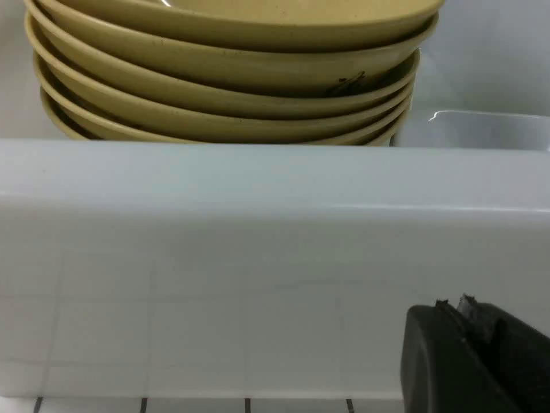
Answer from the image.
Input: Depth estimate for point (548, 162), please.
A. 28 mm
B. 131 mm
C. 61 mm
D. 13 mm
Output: B
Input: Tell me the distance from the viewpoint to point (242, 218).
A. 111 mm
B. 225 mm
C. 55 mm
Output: A
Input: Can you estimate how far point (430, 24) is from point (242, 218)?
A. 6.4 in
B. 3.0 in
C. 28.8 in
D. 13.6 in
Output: A
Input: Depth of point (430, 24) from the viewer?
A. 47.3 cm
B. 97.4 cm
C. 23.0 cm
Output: C
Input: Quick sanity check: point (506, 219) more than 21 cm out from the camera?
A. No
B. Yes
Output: A
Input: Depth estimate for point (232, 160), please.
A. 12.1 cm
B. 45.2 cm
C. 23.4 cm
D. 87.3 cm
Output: A
